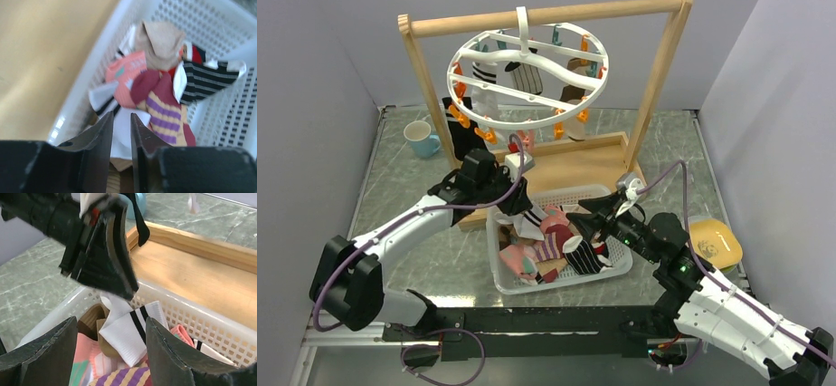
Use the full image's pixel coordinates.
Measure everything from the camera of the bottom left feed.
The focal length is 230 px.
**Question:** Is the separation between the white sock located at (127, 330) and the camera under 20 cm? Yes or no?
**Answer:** no

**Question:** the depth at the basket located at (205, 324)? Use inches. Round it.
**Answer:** ~13 in

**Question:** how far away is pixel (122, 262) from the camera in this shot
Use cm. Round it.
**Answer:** ~30 cm

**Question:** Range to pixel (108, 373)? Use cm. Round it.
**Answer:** ~35 cm

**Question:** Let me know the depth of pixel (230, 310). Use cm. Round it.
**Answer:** ~43 cm

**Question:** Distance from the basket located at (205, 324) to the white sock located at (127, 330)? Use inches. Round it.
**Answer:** ~5 in

